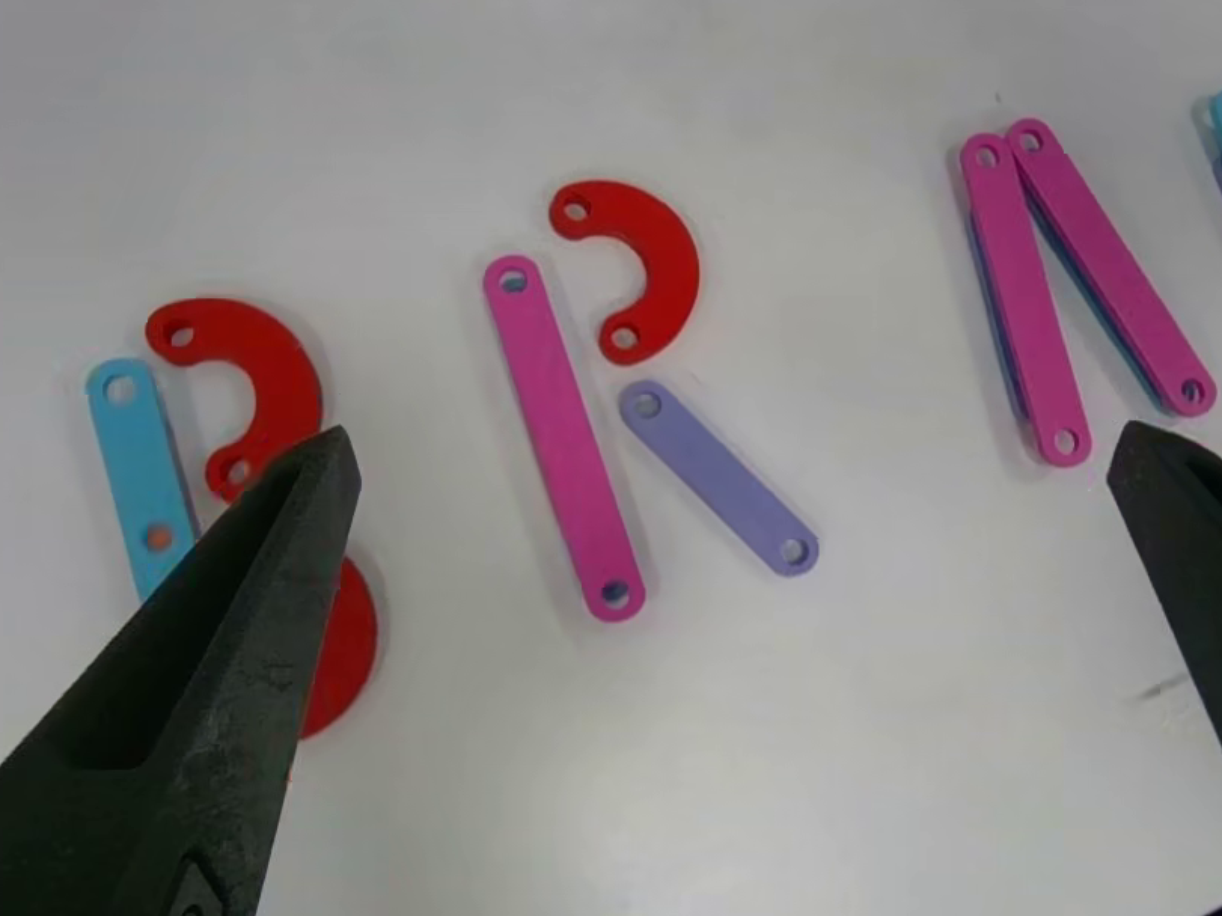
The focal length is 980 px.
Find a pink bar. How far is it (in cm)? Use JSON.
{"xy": [567, 452], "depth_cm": 32.6}
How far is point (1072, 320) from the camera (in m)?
0.367
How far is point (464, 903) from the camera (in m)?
0.302
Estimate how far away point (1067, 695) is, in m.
0.338
